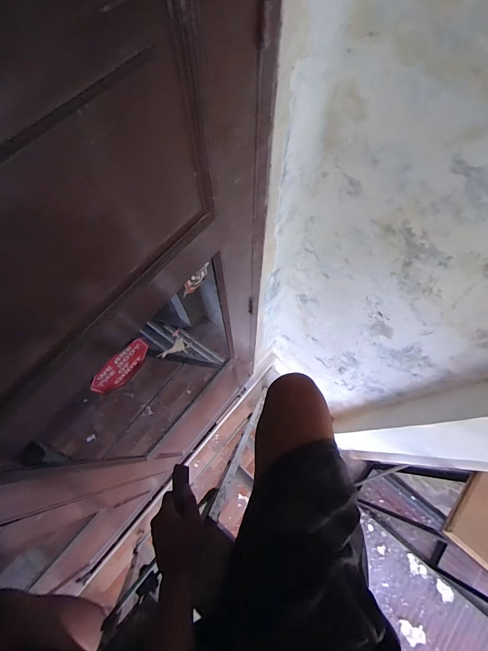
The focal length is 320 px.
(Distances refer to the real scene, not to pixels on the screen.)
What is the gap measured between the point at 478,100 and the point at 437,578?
2651mm

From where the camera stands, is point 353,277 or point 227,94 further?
point 353,277

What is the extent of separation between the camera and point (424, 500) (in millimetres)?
2169

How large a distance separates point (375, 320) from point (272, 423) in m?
0.63

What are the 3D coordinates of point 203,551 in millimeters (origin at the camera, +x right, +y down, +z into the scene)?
(-61, 344, 490)

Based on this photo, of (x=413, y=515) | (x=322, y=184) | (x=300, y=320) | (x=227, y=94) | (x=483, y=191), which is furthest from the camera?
(x=413, y=515)

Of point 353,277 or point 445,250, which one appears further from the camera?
point 353,277

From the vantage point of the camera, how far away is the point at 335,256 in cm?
94.0

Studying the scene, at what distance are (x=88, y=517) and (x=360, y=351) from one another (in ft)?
3.77

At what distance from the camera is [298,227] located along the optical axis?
0.92 m

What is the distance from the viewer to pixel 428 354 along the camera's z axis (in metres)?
1.00

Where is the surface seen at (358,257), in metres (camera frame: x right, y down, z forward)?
(0.315, -0.185, 0.884)

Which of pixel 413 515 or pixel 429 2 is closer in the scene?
pixel 429 2

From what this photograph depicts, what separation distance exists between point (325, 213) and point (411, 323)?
41.2cm

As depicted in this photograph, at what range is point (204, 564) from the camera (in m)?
0.48

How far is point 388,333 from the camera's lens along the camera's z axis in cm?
105.9

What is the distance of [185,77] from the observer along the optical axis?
326mm

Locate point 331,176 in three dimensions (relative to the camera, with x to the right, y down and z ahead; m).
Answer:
(0.201, -0.342, 0.741)

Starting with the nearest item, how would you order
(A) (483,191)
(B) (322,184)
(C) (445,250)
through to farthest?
(A) (483,191) < (C) (445,250) < (B) (322,184)

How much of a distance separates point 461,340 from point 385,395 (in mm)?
659

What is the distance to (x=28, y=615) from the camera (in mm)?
584

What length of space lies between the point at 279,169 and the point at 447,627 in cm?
277.6

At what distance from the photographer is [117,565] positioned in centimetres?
204.0
